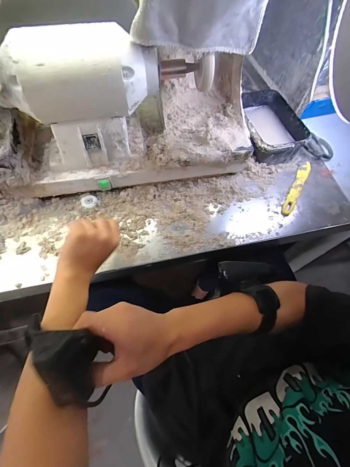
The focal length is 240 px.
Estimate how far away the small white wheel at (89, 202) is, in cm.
50.2
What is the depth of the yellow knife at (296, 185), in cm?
55.7
